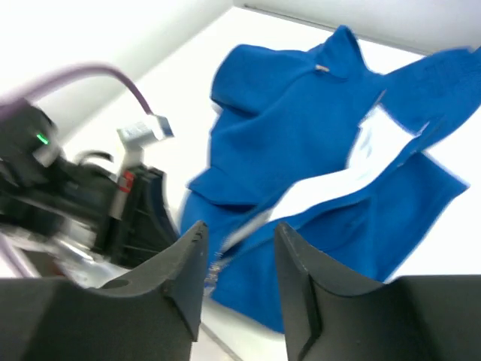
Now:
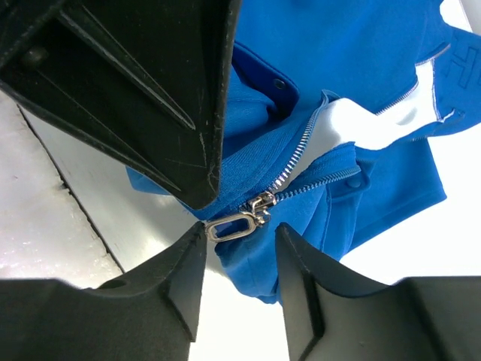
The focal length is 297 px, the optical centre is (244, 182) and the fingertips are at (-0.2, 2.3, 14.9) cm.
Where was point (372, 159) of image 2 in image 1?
[365, 196]
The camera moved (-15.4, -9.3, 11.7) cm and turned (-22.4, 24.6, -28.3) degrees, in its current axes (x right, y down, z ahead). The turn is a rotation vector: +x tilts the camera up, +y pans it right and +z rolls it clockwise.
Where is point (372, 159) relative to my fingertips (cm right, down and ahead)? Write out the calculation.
Match in image 1: (365, 196)
Lens distortion: small
Corrected for the turn = (365, 196) rotated by (22.4, -24.6, 28.3) degrees = (245, 106)
Disparity in x = 245 - 372 = -127 px
Pixels from centre = 245 - 244 = 1 px
Depth = (focal length * move right - pixels from centre * move ahead) / disparity = (297 * (-15.4) - 1 * 11.7) / (-127) = (-4573.8 - 11.7) / (-127) = -4585.5 / (-127) = 36.1 cm
Right of the camera: about 15.7 cm
Down from the camera: about -2.9 cm
Offset = (right, down, depth) - fingertips = (15.7, -2.9, 36.1) - (-0.2, 2.3, 14.9) = (15.9, -5.2, 21.2) cm
Between the fingers? no
